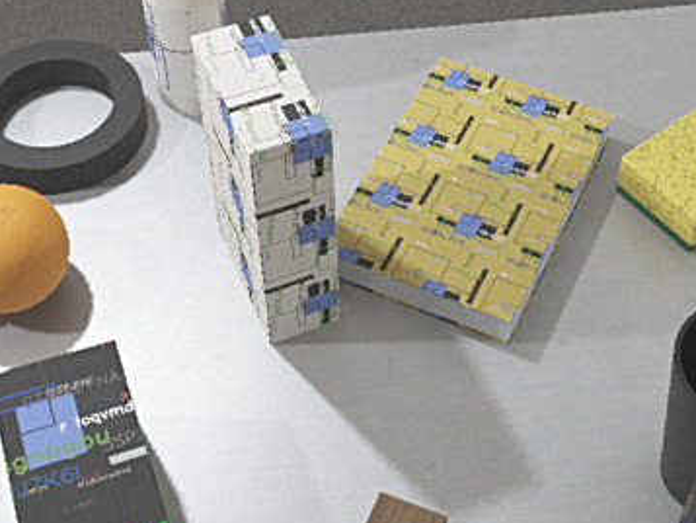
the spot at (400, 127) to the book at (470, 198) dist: 7.0 centimetres.
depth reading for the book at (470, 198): 77.8 centimetres.
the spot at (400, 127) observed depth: 81.3 centimetres.
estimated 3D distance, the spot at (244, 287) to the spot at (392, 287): 8.6 centimetres.
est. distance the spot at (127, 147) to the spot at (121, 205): 3.9 centimetres.
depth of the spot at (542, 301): 76.0 centimetres.
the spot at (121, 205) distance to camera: 80.9 centimetres.
